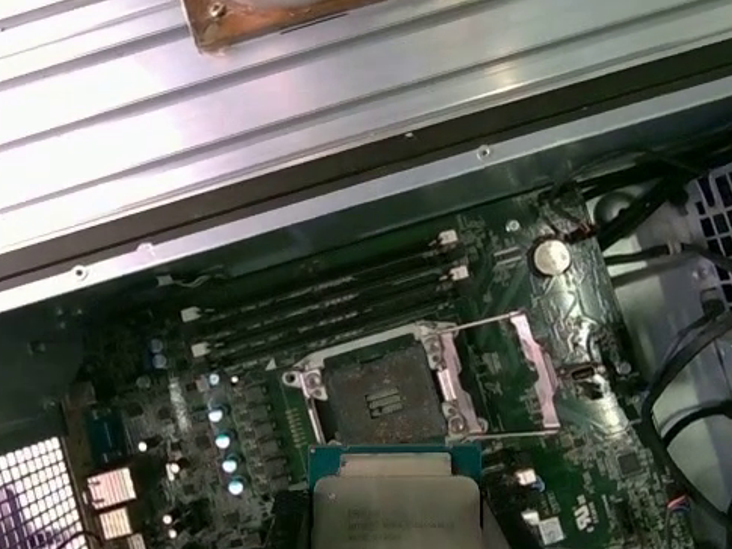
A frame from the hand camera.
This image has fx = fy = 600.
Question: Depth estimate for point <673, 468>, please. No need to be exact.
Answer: ~32 cm

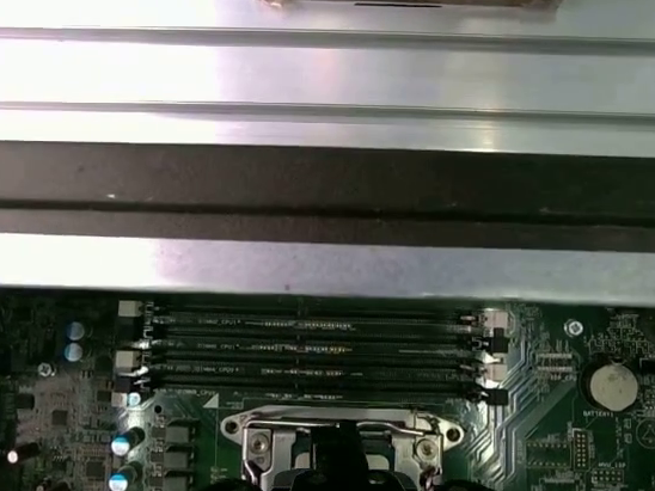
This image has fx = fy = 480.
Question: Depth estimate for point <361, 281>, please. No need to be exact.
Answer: ~6 cm

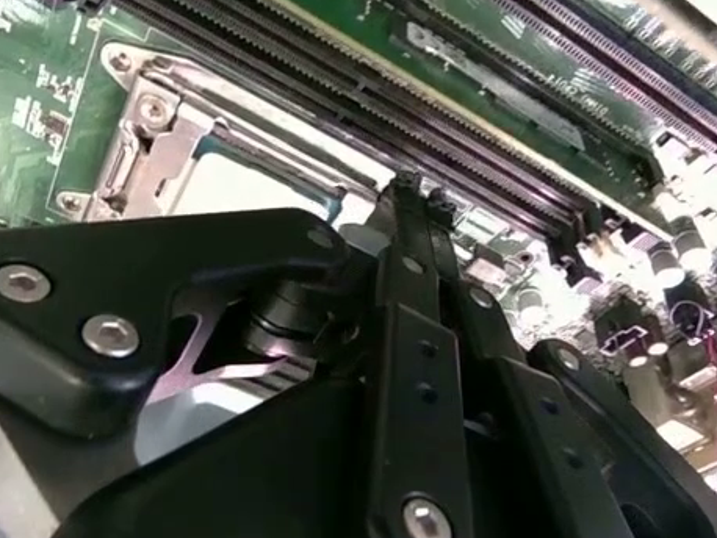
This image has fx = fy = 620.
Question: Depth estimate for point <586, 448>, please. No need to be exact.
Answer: ~9 cm

